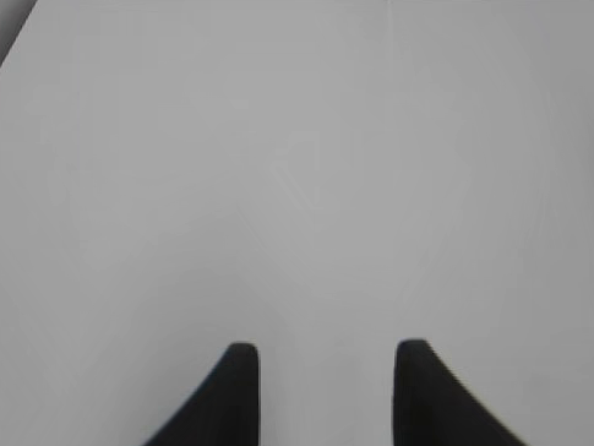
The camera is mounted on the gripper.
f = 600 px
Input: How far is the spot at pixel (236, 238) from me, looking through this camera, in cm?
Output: 43.1 cm
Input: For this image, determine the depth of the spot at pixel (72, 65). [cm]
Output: 55.9 cm
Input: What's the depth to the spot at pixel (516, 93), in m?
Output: 0.550 m
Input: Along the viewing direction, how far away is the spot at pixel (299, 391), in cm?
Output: 35.7 cm
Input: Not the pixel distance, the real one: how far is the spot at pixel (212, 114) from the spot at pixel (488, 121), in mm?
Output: 240 mm
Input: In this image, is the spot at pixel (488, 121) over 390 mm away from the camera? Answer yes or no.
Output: yes
